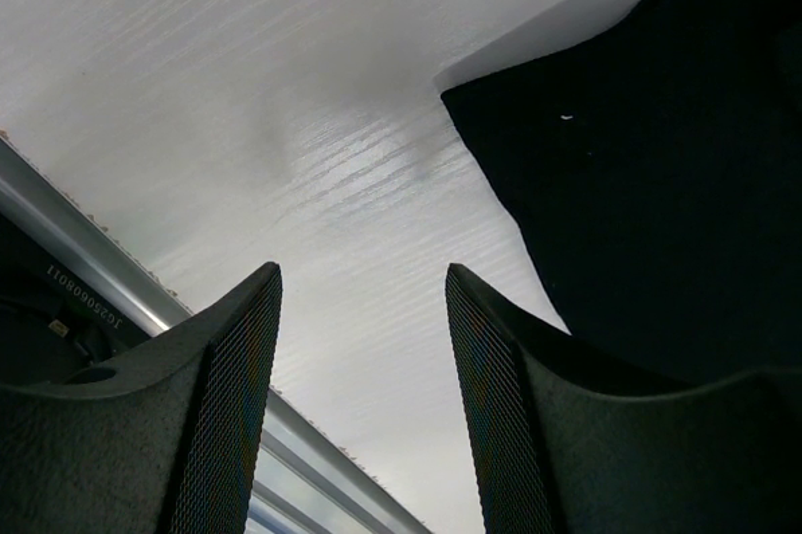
Is the black cloth at column 638, row 150 on the left or right of the gripper as seen in the photo?
Right, judging by the image.
find the forward offset of the black cloth at column 638, row 150 from the fingertips along the gripper's pointing direction
Roughly 3.5cm.
